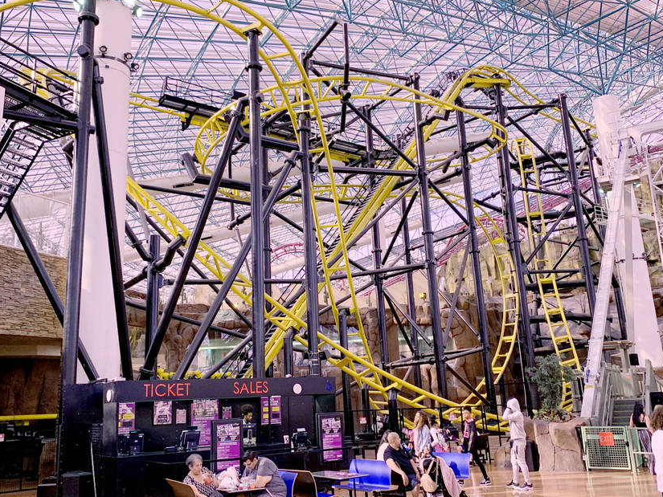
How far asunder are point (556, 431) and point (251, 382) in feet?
23.3

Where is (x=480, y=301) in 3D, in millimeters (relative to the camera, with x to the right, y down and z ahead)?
(4060, 1443, 17108)

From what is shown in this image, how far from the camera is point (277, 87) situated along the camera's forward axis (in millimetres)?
14372

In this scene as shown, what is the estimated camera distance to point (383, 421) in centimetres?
1850

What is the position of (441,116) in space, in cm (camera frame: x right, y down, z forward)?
(350, -423, 1997)

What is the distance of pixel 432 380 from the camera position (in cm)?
2872

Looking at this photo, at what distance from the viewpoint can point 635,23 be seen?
35.4m

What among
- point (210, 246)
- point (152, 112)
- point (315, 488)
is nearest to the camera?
point (315, 488)

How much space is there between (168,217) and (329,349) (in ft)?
54.8

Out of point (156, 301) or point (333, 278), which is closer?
point (156, 301)

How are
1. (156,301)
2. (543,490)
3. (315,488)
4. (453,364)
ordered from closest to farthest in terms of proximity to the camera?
(315,488) < (543,490) < (156,301) < (453,364)

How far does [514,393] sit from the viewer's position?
96.1 feet

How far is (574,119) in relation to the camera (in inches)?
1006

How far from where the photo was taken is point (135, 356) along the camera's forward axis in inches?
1200

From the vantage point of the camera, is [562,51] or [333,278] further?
[562,51]

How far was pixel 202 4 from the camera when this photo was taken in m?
27.3

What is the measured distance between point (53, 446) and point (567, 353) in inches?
768

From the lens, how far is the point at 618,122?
26378 mm

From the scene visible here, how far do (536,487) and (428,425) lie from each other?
2724mm

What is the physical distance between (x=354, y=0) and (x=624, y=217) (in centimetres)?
1623

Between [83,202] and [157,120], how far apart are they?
28.0 meters

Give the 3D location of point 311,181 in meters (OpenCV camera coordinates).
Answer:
(-0.51, -1.69, 15.64)

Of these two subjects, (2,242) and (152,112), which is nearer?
(2,242)
